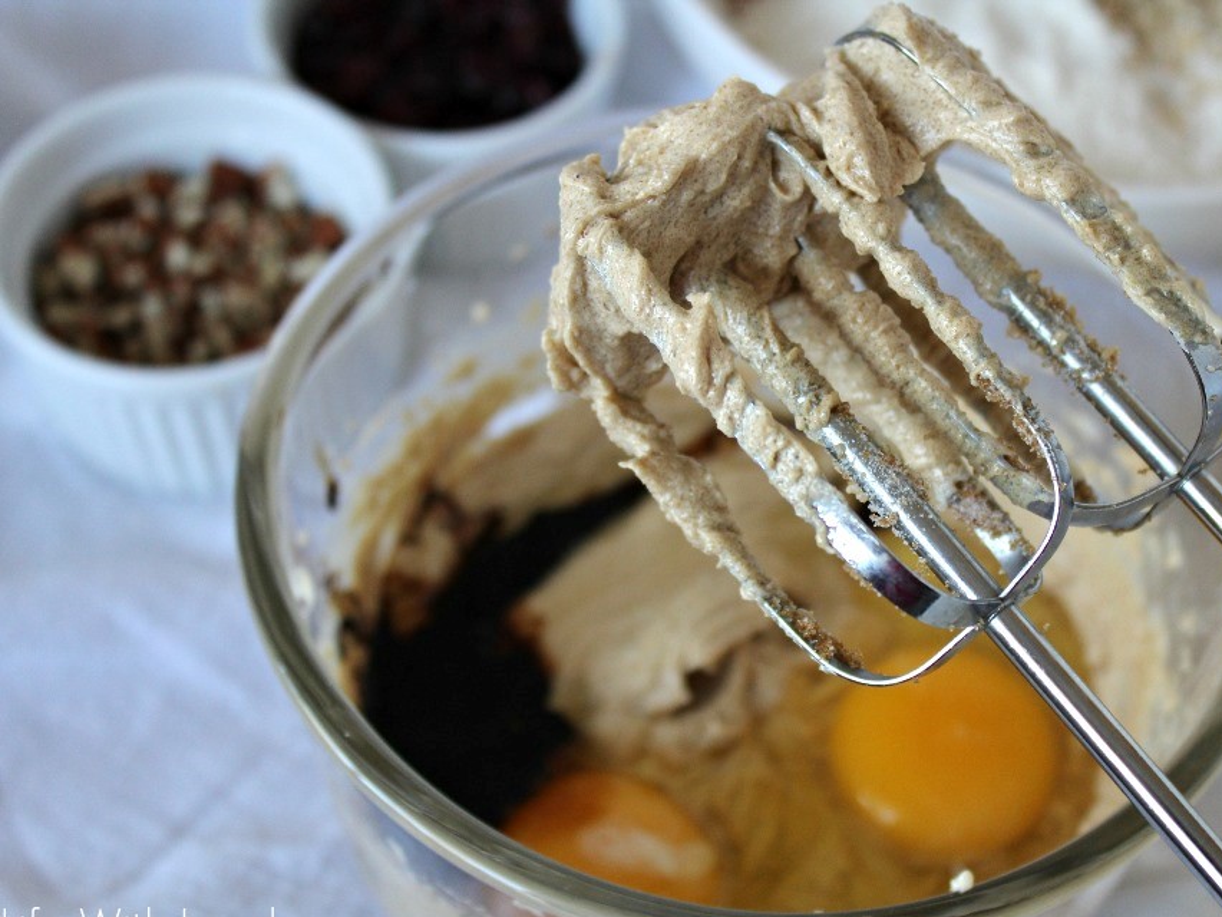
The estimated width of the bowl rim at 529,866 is 162 mm.
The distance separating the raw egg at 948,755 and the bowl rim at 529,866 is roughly 102 mm.
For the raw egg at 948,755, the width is 42 mm.
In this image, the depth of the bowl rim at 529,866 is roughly 318 mm.
